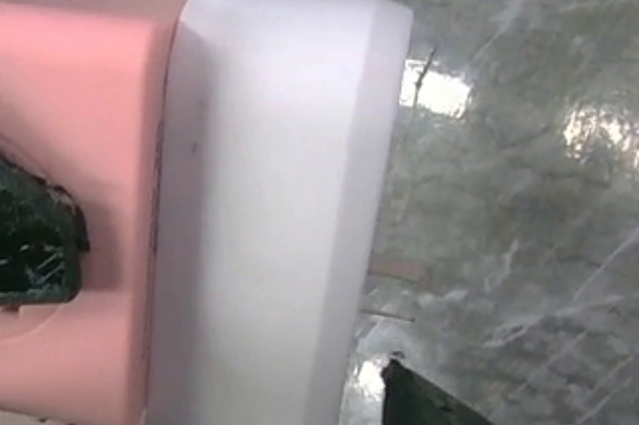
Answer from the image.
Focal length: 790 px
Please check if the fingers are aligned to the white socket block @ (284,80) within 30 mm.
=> No
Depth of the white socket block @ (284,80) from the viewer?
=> Around 98 mm
